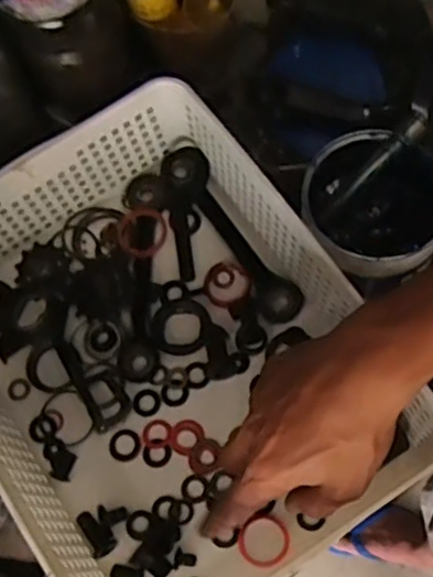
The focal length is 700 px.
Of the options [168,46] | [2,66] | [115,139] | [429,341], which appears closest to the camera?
[429,341]

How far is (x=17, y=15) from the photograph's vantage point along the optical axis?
1.479 feet

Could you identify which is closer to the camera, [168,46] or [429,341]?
[429,341]

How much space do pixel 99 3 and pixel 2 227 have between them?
167 mm

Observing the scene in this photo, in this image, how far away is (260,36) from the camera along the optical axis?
658 mm

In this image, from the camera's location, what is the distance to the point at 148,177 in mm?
571

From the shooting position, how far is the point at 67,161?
52.2 centimetres

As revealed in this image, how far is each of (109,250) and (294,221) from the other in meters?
0.165

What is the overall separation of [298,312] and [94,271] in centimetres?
15.9

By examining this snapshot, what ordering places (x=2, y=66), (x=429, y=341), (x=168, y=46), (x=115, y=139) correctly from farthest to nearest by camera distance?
(x=168, y=46) > (x=115, y=139) > (x=2, y=66) > (x=429, y=341)

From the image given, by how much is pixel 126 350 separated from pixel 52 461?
9.6 cm

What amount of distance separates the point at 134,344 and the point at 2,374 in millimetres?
104

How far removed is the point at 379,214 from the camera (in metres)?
0.525

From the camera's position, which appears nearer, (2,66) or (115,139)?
(2,66)

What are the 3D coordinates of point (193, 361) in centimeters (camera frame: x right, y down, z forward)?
(-1.7, 5.5, 51.2)

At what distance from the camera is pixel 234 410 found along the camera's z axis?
49.7cm

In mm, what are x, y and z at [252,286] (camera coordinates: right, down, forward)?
(28, 0, 526)

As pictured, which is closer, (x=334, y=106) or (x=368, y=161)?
(x=368, y=161)

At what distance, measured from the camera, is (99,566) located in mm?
457

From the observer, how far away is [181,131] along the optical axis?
55.6 cm

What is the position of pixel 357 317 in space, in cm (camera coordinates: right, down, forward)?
(7.7, 1.7, 37.9)

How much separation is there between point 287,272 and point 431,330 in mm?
177

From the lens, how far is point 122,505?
0.479m
